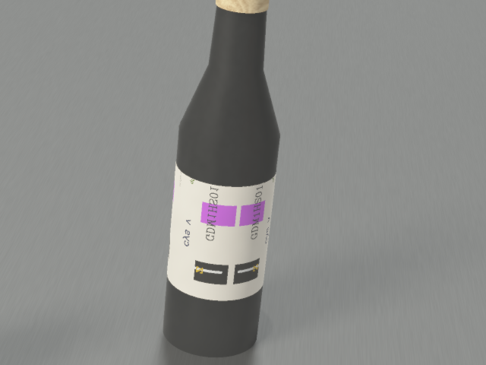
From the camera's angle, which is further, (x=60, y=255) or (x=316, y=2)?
(x=316, y=2)

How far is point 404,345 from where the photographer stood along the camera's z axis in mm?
797

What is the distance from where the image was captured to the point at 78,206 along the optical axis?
0.937 m

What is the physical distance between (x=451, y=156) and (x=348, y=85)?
182 mm

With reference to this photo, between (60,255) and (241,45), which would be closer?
(241,45)

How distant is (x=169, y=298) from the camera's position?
0.765 meters

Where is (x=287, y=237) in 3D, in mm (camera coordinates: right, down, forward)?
(33, 41, 923)

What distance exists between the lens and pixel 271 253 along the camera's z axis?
0.897 metres

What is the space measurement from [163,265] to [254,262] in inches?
5.29

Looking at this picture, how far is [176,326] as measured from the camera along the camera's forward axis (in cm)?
76.4

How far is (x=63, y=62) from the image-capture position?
1229mm

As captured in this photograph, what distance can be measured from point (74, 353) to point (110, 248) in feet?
0.464

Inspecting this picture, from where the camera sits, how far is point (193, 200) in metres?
0.726

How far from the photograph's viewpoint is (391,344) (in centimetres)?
79.8

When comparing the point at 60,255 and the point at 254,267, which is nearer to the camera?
the point at 254,267

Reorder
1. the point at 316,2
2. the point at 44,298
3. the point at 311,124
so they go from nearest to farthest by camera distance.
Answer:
the point at 44,298 < the point at 311,124 < the point at 316,2

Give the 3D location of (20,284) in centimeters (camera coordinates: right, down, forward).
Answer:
(-14.7, 6.7, 82.1)

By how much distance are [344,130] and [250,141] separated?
43.5 cm

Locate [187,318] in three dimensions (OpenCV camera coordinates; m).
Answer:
(-0.033, 0.083, 0.756)

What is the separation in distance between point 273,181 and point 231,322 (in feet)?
0.297

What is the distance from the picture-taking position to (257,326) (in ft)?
2.555

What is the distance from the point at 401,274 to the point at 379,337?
0.092 meters

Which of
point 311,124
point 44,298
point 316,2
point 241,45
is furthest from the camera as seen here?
point 316,2
